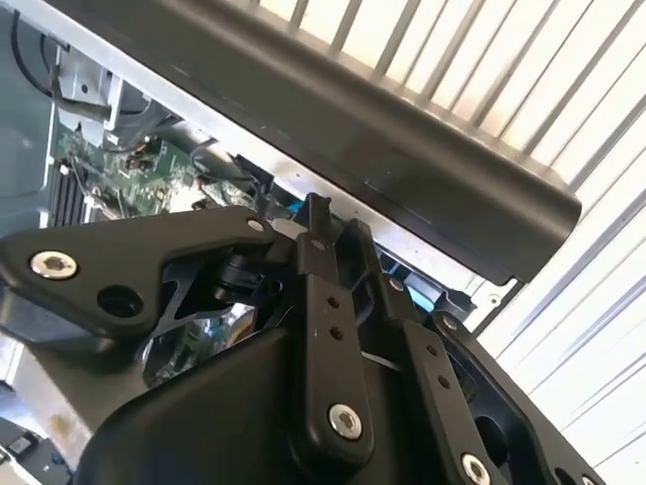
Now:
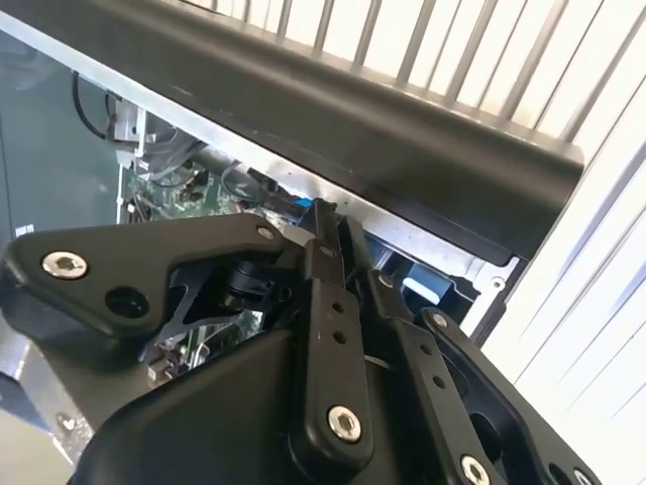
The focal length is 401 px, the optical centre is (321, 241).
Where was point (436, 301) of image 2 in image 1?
[430, 308]
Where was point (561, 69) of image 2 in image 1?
[532, 81]
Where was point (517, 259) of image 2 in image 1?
[515, 280]
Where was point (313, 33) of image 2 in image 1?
[293, 5]
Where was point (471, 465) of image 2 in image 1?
on the gripper
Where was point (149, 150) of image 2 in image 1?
[120, 122]
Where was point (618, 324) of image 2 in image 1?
[547, 313]
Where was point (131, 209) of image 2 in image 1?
[65, 171]
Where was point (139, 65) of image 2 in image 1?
[122, 30]
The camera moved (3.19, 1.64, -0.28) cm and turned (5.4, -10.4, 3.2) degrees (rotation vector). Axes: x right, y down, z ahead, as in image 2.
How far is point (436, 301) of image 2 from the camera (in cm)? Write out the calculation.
Match in image 1: (430, 308)
Lens distortion: small
Without the rotation = (430, 308) rotated by (-5.4, 10.4, -3.2) degrees = (522, 345)
Parallax in x = 522 - 436 = 86 px
Pixels from centre = 522 - 321 = 201 px
Depth = (focal length · move right - pixels from centre · move ahead) / parallax = (401 · 3.19 - 201 · (-0.28)) / 86 = (1279.19 - (-56.28)) / 86 = 1335.47 / 86 = 15.5 cm
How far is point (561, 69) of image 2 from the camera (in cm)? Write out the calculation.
Match in image 1: (532, 81)
Lens distortion: small
Without the rotation = (532, 81) rotated by (-5.4, 10.4, -3.2) degrees = (616, 93)
Parallax in x = 616 - 561 = 55 px
Pixels from centre = 616 - 321 = 295 px
Depth = (focal length · move right - pixels from centre · move ahead) / parallax = (401 · 3.19 - 295 · (-0.28)) / 55 = (1279.19 - (-82.6)) / 55 = 1361.79 / 55 = 24.8 cm
